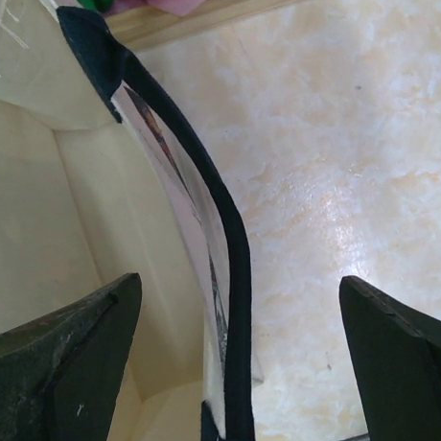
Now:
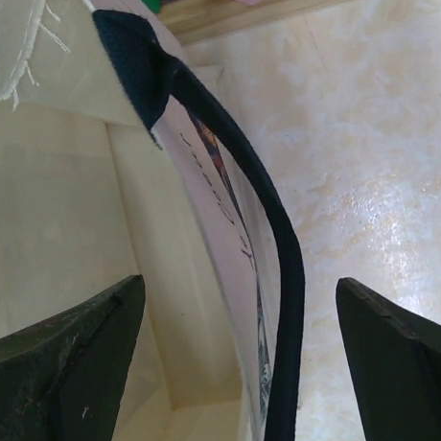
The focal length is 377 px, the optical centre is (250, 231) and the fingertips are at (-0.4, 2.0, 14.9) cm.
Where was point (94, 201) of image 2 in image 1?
[48, 202]
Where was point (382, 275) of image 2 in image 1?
[323, 249]
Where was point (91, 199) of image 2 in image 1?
[45, 200]
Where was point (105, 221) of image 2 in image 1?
[61, 221]
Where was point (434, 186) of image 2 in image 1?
[358, 166]
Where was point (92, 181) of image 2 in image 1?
[44, 183]
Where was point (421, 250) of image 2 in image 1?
[354, 224]
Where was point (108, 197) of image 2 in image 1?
[61, 198]
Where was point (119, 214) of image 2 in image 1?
[73, 214]
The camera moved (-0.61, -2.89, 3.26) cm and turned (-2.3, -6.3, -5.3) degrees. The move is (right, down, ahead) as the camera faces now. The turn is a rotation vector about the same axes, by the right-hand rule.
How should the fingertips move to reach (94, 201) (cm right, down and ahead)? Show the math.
Same point in image 1: (48, 202)
Lens distortion: small
With the camera's turn undone = (48, 202) rotated by (2.3, 6.3, 5.3) degrees = (102, 173)
Parallax in y = 173 − 201 = -28 px
Pixels from centre = 173 − 231 = -58 px
Depth = (focal length × move down − pixels from centre × move ahead) / parallax = (377 × (-2.89) − (-58) × 3.26) / (-28) = (-1089.53 − (-189.08)) / (-28) = -900.45 / (-28) = 32.2 cm
Right of the camera = (x − centre x) × depth / focal length = (94 − 250) × 32.2 / 377 = -13.3 cm
Down from the camera = (y − centre y) × depth / focal length = (201 − 231) × 32.2 / 377 = -2.6 cm
Offset = (right, down, depth) − fingertips = (-13.3, -2.6, 32.2) − (-0.4, 2.0, 14.9) = (-12.9, -4.6, 17.3) cm
Between the fingers? no
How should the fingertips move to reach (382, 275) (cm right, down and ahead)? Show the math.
Same point in image 1: (323, 249)
Lens distortion: small
With the camera's turn undone = (323, 249) rotated by (2.3, 6.3, 5.3) degrees = (366, 243)
Parallax in y = 243 − 275 = -32 px
Pixels from centre = 243 − 231 = 12 px
Depth = (focal length × move down − pixels from centre × move ahead) / parallax = (377 × (-2.89) − 12 × 3.26) / (-32) = (-1089.53 − 39.12) / (-32) = -1128.65 / (-32) = 35.3 cm
Right of the camera ≈ 12.5 cm
Down from the camera ≈ 4.2 cm
Offset = (right, down, depth) − fingertips = (12.5, 4.2, 35.3) − (-0.4, 2.0, 14.9) = (12.9, 2.2, 20.4) cm
Between the fingers? no
